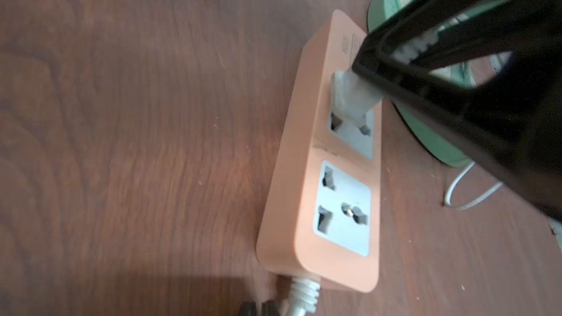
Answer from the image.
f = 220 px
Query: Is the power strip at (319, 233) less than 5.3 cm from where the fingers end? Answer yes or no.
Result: yes
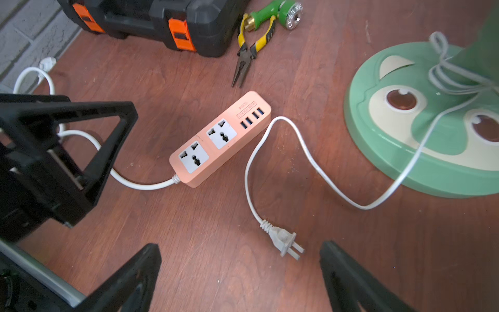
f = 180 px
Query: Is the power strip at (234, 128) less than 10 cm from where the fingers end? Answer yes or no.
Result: no
